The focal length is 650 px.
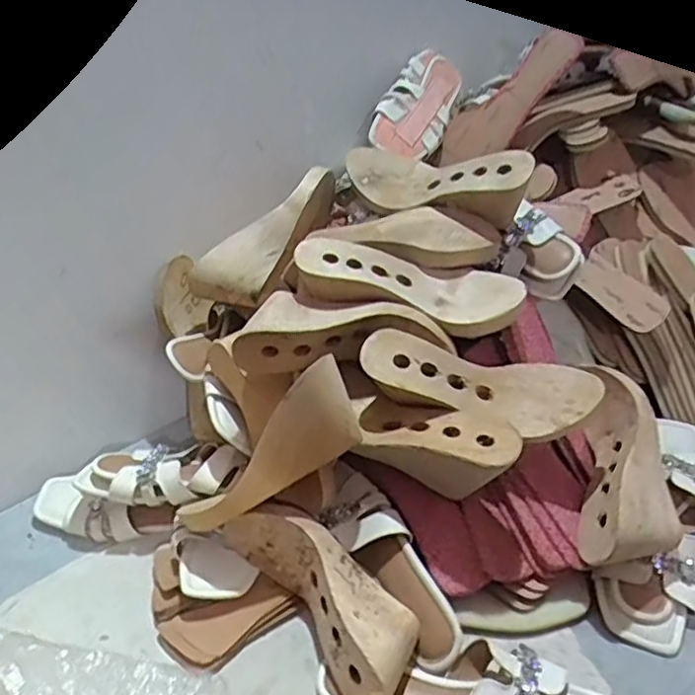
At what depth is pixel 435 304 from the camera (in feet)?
2.198

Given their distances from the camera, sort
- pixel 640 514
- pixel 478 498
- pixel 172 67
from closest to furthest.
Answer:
pixel 640 514, pixel 478 498, pixel 172 67

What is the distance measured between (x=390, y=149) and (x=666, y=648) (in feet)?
1.939

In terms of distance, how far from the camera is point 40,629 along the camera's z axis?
0.640 m

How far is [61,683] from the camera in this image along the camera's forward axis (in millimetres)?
471

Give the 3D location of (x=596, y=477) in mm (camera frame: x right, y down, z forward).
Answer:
(250, 130, 656)

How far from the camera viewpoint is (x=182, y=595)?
63.8 cm

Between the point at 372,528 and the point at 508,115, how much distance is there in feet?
1.585

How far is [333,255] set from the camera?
65.9 cm

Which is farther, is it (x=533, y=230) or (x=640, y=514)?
(x=533, y=230)

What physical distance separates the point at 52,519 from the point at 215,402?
0.233 m

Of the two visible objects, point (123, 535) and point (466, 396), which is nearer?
point (466, 396)

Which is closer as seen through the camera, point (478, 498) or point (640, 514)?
point (640, 514)

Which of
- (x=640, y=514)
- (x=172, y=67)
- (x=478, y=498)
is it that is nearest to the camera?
(x=640, y=514)

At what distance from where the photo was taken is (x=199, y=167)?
0.803 m

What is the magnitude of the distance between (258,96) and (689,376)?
59.4 cm

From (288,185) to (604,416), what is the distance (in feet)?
1.515

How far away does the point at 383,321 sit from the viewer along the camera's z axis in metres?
0.628

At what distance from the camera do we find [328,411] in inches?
23.37

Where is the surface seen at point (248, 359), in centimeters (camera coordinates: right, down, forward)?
(-9.7, 1.2, 63.8)

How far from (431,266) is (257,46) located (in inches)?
13.22

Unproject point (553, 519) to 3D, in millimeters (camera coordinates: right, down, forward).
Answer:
(199, 167, 633)

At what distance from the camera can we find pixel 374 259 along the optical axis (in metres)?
0.672
